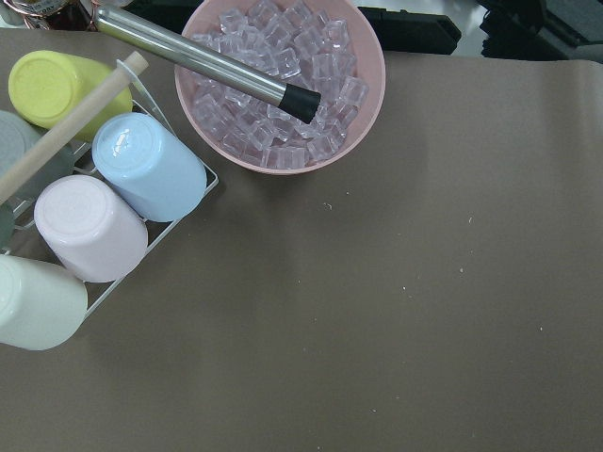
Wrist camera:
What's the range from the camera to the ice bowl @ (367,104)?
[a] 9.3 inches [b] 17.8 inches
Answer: [b]
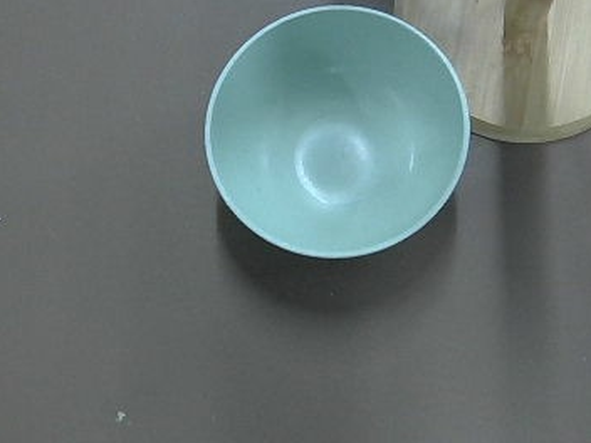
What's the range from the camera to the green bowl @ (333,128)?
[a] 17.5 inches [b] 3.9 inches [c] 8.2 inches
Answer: [a]
